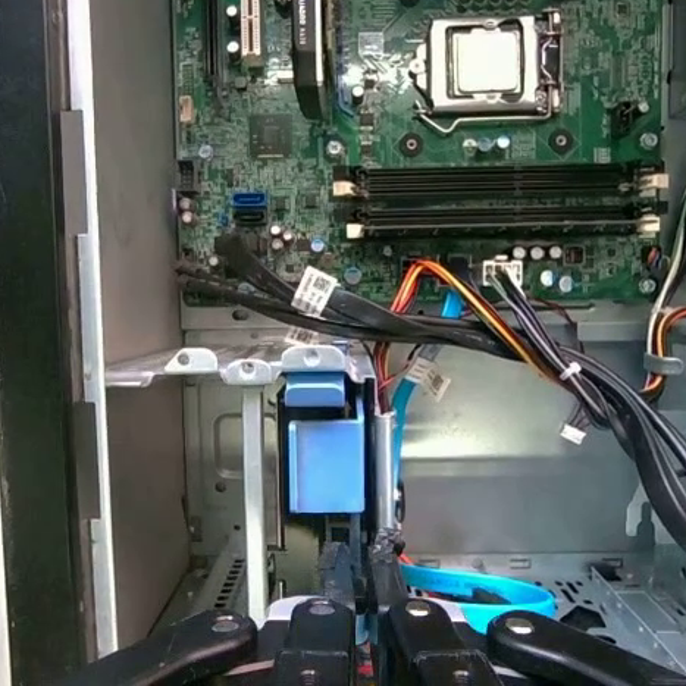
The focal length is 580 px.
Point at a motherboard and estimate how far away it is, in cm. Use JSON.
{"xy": [373, 127], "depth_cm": 29.3}
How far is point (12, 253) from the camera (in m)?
0.146
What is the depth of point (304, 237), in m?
0.297
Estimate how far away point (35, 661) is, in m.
0.153
